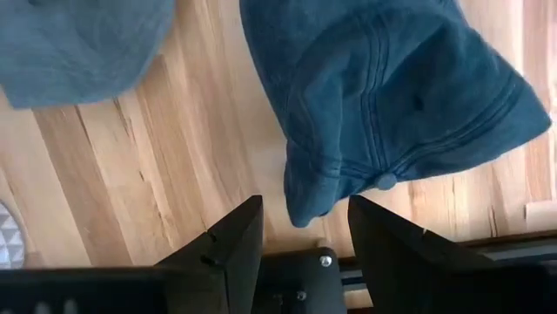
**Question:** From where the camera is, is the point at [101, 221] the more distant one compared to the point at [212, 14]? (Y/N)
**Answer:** Y

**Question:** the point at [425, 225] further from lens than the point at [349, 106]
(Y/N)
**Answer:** Y

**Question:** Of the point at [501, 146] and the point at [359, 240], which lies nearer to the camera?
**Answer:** the point at [359, 240]

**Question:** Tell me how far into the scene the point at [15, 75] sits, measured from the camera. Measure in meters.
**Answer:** 0.188 metres

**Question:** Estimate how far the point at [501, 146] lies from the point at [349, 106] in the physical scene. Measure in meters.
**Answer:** 0.096 metres

